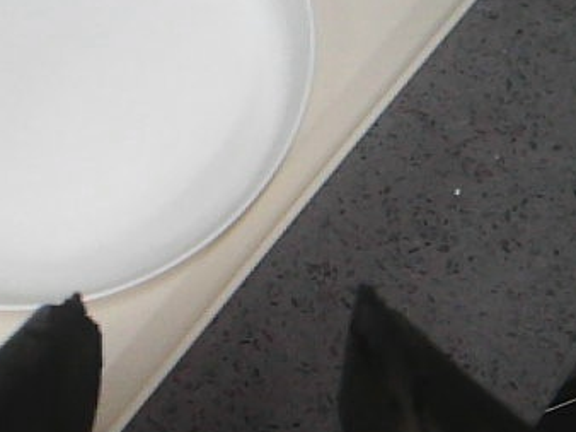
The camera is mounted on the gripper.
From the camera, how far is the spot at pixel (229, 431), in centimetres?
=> It's roughly 25.4 centimetres from the lens.
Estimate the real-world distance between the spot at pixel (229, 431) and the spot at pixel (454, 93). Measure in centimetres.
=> My estimate is 13.7 centimetres.
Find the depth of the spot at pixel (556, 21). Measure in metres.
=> The camera is 0.304 metres from the spot at pixel (556, 21).
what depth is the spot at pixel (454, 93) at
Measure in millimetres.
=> 294 millimetres or so.
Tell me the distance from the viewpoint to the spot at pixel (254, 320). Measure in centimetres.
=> The camera is 26.6 centimetres from the spot at pixel (254, 320).
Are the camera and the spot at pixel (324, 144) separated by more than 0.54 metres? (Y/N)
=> N
